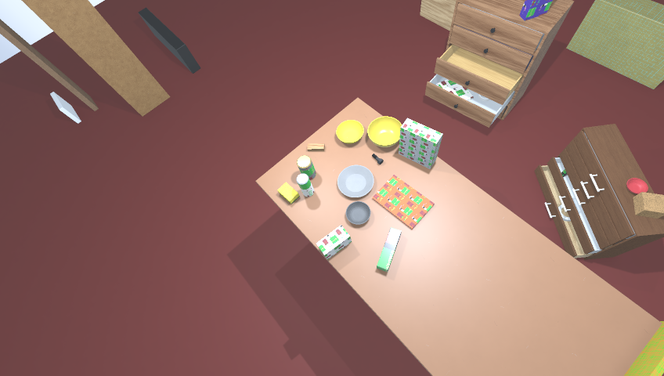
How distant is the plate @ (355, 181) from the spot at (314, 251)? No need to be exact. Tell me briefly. I get 1.0 m.
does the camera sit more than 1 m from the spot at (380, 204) Yes
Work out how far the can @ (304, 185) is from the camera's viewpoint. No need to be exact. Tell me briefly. Around 1.4 m.
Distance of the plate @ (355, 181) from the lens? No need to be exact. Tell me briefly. Depth: 1.5 m.
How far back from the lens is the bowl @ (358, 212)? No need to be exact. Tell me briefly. Approximately 1.4 m.
